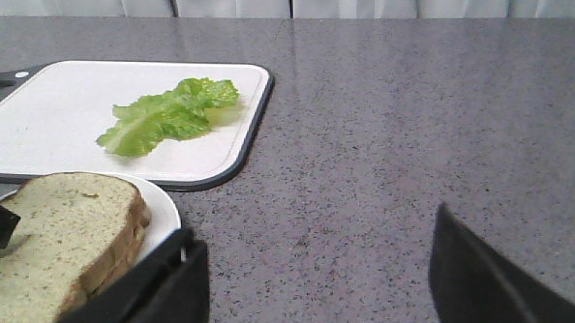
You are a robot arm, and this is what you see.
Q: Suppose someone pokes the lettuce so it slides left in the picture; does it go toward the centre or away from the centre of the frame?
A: away from the centre
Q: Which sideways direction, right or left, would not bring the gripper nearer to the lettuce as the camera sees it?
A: right
